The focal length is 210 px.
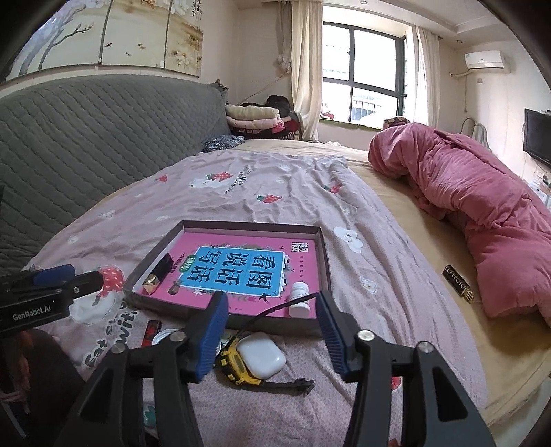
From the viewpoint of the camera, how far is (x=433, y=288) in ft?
1.008

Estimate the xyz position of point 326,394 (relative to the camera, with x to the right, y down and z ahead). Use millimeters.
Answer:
(58, 170, 184)

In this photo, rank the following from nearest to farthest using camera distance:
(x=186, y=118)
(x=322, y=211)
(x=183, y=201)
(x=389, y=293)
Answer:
(x=389, y=293) < (x=322, y=211) < (x=183, y=201) < (x=186, y=118)

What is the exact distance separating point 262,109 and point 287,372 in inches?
81.63

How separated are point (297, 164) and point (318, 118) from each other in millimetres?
1915

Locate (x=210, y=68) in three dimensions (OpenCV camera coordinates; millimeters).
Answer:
(-657, -1801, 1595)

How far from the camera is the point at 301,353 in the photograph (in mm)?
232

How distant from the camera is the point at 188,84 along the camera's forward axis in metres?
1.131

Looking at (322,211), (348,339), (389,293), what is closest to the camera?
(348,339)

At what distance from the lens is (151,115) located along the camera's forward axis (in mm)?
825

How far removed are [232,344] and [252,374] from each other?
0.044 meters

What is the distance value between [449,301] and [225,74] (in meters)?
2.818

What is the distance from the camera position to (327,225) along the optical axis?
0.474 m

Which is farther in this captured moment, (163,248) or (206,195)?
(206,195)

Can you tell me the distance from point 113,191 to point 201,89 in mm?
1164

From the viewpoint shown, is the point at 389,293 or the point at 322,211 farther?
the point at 322,211

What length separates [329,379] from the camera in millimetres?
199

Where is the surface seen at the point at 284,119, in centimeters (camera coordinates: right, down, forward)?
(12.5, -142.2, 219.4)

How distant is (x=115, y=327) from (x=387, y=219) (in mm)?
667

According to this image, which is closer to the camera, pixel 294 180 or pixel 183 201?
pixel 183 201

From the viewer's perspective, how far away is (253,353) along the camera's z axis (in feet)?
0.722

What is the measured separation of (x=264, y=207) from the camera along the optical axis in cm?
56.6

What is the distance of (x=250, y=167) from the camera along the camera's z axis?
863 mm
